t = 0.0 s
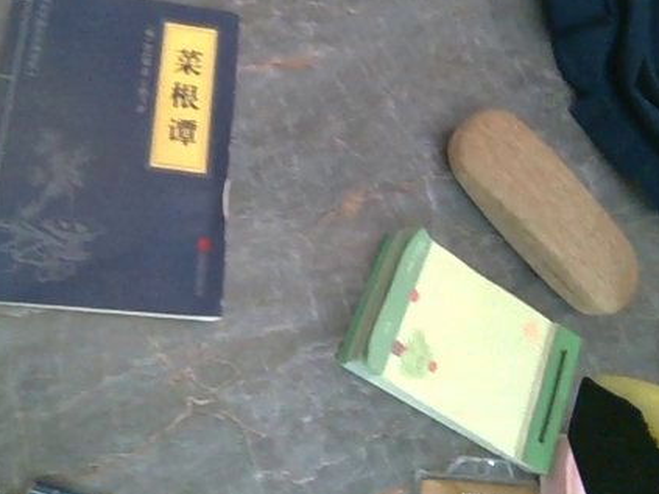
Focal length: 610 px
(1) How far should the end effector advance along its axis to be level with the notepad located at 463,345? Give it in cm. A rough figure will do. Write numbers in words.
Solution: twenty-two centimetres
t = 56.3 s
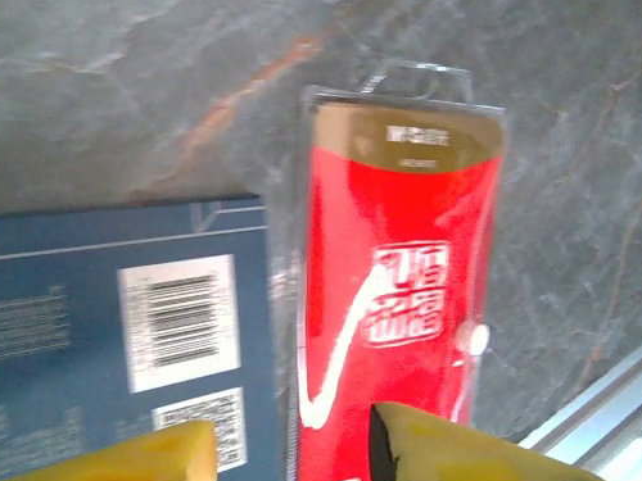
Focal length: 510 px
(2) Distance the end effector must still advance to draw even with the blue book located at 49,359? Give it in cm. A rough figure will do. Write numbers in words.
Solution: three centimetres
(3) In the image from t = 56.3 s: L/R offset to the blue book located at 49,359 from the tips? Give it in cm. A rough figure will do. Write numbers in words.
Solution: left: six centimetres
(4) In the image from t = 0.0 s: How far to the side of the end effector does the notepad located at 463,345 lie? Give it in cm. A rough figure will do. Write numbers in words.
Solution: right: twelve centimetres
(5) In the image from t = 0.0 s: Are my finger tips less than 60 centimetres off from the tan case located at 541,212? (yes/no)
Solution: yes
